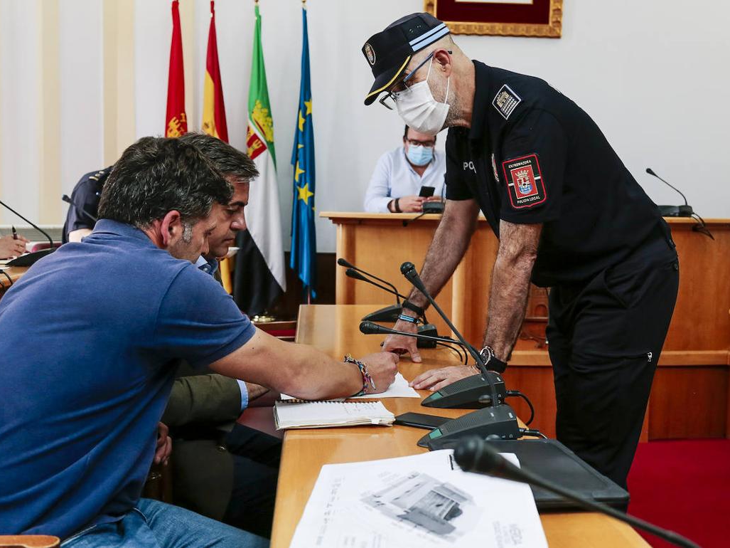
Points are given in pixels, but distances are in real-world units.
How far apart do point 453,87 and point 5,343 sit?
109cm

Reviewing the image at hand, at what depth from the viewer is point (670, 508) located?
2.52 m

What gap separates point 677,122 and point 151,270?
15.2 feet

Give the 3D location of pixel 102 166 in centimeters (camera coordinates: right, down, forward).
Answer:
(-174, -71, 466)

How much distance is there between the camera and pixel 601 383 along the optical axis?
5.22ft

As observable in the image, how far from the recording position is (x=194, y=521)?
120cm

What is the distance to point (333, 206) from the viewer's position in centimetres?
479

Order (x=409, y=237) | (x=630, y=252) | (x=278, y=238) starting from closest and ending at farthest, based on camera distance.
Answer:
(x=630, y=252) < (x=409, y=237) < (x=278, y=238)

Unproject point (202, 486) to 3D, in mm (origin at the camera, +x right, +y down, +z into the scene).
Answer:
(-382, 500, 1654)

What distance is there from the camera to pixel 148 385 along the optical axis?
1133mm

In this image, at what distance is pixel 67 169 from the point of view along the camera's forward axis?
15.1 ft

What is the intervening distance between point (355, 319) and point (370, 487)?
1.54m

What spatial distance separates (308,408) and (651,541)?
4.64 ft

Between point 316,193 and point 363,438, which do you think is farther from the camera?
point 316,193

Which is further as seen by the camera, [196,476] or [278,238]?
[278,238]

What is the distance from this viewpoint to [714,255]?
3297 mm

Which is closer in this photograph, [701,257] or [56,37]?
[701,257]

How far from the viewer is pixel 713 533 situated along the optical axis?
231cm

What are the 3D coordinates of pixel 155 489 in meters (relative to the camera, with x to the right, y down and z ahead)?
(-0.51, 0.53, 1.72)

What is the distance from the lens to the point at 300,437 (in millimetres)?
1134

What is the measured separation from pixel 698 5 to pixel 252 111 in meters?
3.12

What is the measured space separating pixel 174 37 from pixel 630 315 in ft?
12.1

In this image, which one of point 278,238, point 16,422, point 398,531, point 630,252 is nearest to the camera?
point 398,531
